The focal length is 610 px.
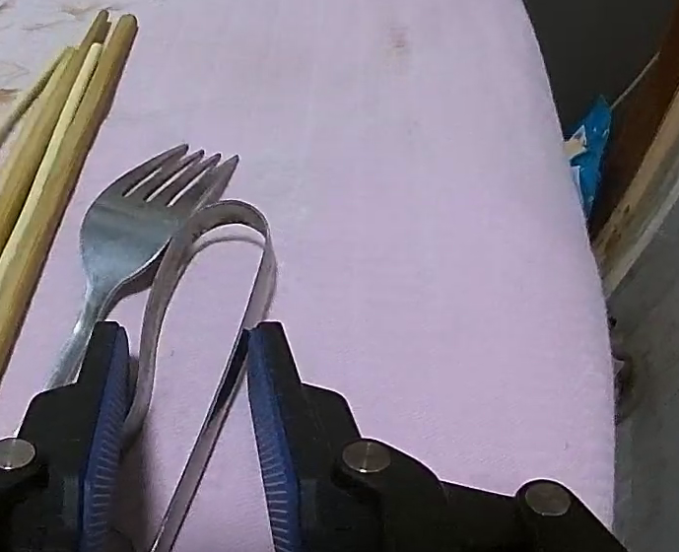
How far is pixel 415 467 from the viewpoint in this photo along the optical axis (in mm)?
86

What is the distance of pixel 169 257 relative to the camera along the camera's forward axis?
145mm

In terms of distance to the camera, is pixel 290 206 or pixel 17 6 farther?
pixel 17 6

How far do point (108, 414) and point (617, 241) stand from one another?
0.993 m

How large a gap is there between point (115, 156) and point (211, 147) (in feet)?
0.099

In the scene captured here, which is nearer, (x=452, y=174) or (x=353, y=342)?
(x=353, y=342)

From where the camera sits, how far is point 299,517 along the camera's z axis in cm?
8.0

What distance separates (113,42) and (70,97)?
0.118 ft

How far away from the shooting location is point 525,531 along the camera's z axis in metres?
0.076

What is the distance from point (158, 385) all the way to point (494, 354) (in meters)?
0.082

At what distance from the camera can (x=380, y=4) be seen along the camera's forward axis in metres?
0.252

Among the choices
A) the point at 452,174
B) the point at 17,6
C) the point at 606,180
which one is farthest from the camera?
the point at 606,180

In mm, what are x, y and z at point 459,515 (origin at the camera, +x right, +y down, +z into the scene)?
(19, 34, 81)

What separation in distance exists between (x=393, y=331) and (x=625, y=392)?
101.8cm

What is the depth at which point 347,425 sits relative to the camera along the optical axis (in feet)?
0.325

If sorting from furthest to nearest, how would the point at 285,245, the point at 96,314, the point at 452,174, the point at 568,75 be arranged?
the point at 568,75 → the point at 452,174 → the point at 285,245 → the point at 96,314

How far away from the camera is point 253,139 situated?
0.611 feet

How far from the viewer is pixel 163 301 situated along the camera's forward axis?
0.141m

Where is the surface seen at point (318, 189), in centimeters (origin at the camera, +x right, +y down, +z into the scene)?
(-0.6, -2.5, 17.7)

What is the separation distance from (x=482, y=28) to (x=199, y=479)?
0.222 m

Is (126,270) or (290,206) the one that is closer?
(126,270)

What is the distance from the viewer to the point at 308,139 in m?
0.190

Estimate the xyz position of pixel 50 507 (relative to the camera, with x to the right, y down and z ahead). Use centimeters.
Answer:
(-3.7, 3.3, 7.1)
